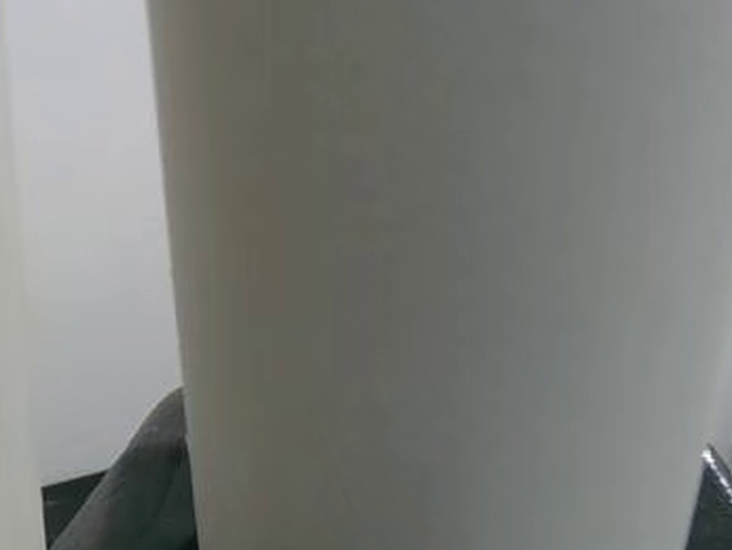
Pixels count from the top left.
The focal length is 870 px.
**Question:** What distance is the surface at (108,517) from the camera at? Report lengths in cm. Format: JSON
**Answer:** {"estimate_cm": 6.4}

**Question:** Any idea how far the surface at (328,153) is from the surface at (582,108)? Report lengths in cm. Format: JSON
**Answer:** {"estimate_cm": 1.5}

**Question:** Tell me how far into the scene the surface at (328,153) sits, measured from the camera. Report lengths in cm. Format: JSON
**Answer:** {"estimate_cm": 5.4}

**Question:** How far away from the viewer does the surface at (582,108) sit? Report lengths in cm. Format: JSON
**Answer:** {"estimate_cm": 5.3}

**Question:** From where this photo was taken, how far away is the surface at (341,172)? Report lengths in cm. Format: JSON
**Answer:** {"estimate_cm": 5.4}

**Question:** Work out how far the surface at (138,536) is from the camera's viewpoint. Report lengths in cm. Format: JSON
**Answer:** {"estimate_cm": 6.1}

